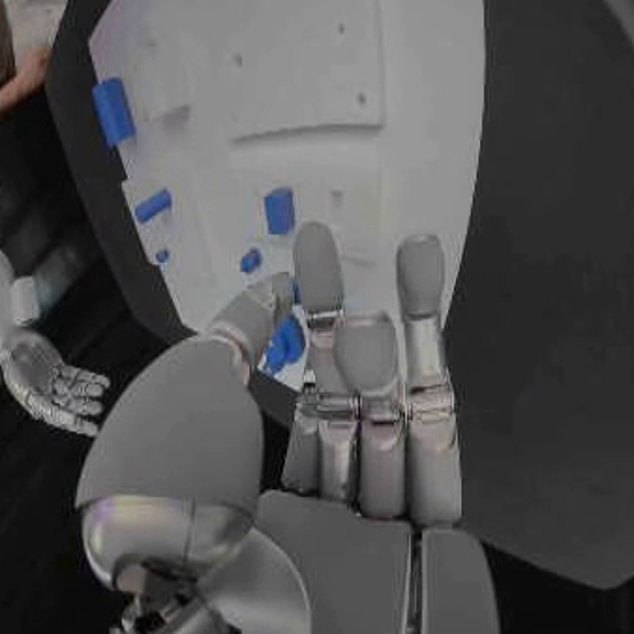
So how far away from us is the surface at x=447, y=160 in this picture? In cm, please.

approx. 11.6 centimeters

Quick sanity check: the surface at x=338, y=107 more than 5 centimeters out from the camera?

yep

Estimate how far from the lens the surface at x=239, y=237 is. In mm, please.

approx. 218 millimeters

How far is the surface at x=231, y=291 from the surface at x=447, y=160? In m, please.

approx. 0.225 meters

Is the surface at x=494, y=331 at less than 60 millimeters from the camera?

nope

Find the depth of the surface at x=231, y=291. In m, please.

approx. 0.268 meters

